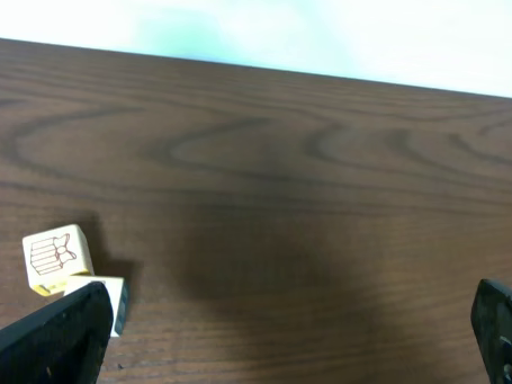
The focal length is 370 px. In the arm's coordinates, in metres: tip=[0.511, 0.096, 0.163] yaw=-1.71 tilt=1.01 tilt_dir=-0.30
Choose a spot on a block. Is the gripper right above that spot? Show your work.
Block: pixel (56, 253)
Where the gripper would land: (222, 370)
Offset right in the image ≈ -0.107 m
Offset up in the image ≈ 0.056 m
Image right, in the arm's axes = (cos(yaw), sin(yaw)) = (cos(-1.71), sin(-1.71)) = (-0.139, -0.990)
Image up, in the arm's axes = (-sin(yaw), cos(yaw)) = (0.990, -0.139)
Move = offset right · image right + offset up · image up = -0.107 · (-0.139, -0.990) + 0.056 · (0.990, -0.139) = (0.070, 0.098) m
Goal = tip + move = (0.511, 0.096) + (0.070, 0.098) = (0.581, 0.194) m
Distance to move = √(0.070² + 0.098²) = 0.120 m
Lined up (within 0.02 m)? 0.120 ≥ 0.02, so no
